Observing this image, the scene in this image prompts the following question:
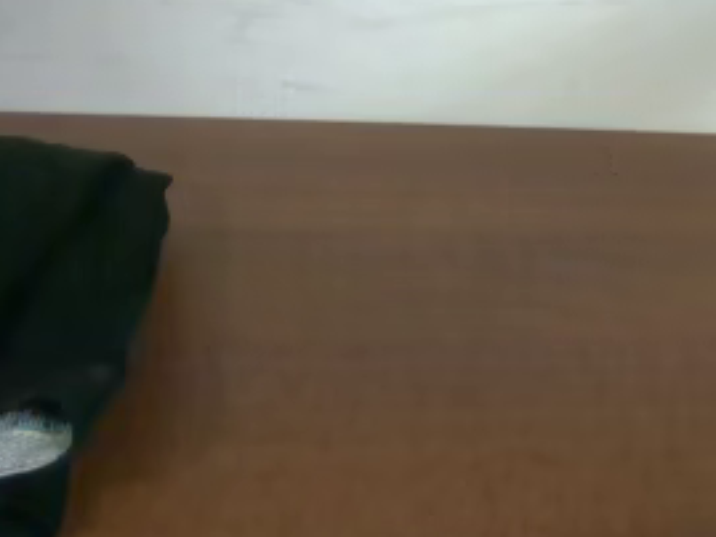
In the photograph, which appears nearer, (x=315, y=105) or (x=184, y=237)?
(x=184, y=237)

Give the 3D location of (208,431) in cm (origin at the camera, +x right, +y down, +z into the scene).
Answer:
(-5.7, 6.5, 36.1)

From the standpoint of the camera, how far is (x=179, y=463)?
345mm

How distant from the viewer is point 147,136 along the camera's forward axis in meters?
0.601

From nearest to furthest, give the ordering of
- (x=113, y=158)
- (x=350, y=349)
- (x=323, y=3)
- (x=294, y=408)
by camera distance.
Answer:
(x=294, y=408) < (x=350, y=349) < (x=113, y=158) < (x=323, y=3)

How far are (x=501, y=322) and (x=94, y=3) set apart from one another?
1.147 feet

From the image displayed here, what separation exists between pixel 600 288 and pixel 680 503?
5.91 inches

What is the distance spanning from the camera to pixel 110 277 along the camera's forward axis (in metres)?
0.381

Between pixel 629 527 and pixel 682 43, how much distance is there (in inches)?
15.59

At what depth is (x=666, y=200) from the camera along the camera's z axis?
52.0cm

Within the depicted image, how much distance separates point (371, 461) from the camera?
340mm

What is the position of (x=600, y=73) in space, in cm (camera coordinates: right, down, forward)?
(16.9, -13.8, 59.4)

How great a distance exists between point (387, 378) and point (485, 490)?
78 mm

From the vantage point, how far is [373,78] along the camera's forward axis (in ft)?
1.992

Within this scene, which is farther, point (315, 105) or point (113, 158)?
point (315, 105)

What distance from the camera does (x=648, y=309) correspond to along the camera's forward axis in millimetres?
419

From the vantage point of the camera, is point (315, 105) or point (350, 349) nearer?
point (350, 349)

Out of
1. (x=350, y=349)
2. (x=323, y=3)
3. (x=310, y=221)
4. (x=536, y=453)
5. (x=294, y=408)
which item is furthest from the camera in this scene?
(x=323, y=3)

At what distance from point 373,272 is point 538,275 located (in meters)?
0.086

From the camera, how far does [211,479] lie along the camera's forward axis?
0.337 meters

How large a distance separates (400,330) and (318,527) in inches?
4.84

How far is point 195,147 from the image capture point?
23.02 inches

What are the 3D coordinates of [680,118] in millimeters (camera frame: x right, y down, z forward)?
(233, -111, 605)
